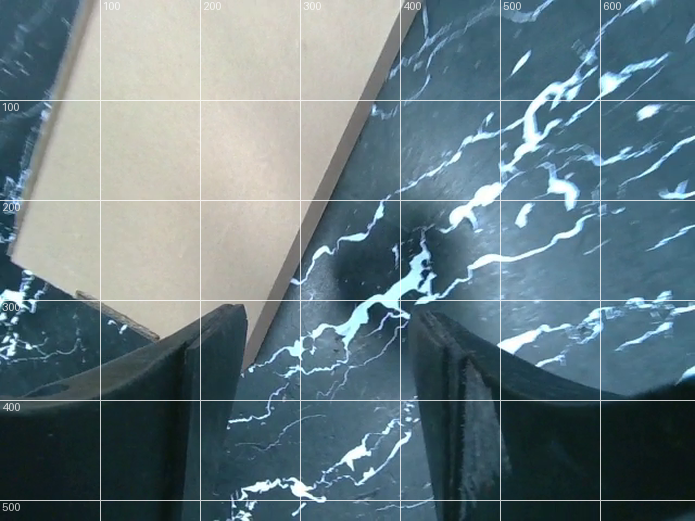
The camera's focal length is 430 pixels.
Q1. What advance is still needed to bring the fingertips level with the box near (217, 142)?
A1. Approx. 0.08 m.

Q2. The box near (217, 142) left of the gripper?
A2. yes

